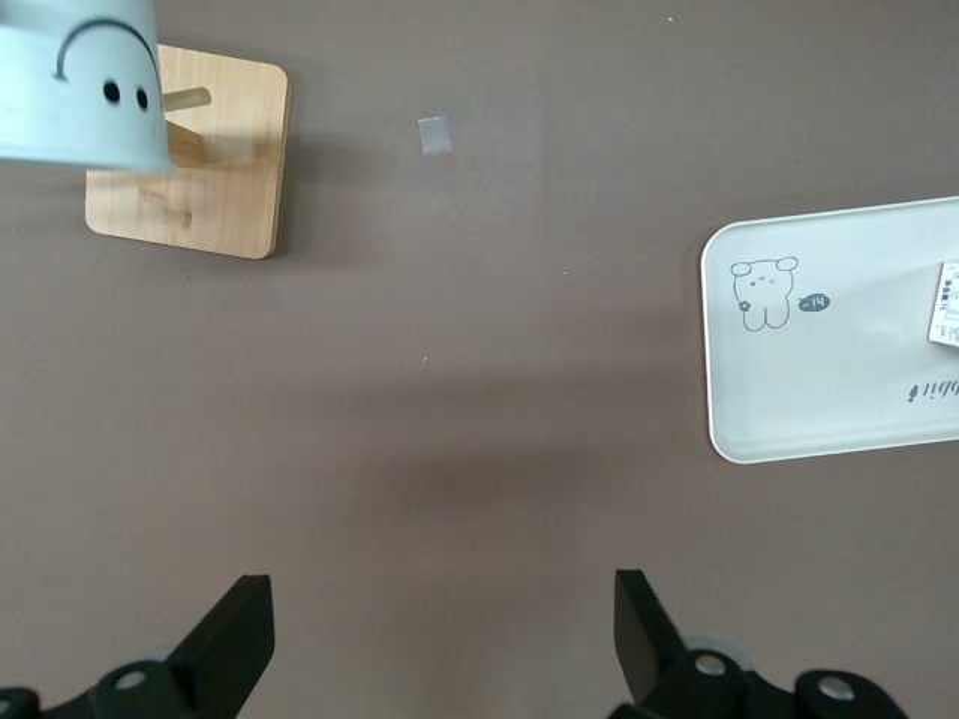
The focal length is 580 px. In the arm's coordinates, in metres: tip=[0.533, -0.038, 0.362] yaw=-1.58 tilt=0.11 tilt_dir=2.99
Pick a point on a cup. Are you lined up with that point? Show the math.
Cup: pixel (83, 83)
Going straight down, the gripper lands at: (478, 354)
Gap right in the picture ≈ -0.147 m
Gap up in the picture ≈ 0.161 m
Picture right, in the arm's axes = (cos(yaw), sin(yaw)) = (cos(-1.58), sin(-1.58)) = (-0.009, -1.000)
Picture up, in the arm's axes = (-sin(yaw), cos(yaw)) = (1.000, -0.009)
Move = gap right × picture right + gap up × picture up = -0.147 × (-0.009, -1.000) + 0.161 × (1.000, -0.009) = (0.162, 0.146) m
Goal = tip + move = (0.533, -0.038) + (0.162, 0.146) = (0.695, 0.108) m
Length of the move = √(0.162² + 0.146²) = 0.218 m
Lined up (within 0.02 m)? 0.218 ≥ 0.02, so no
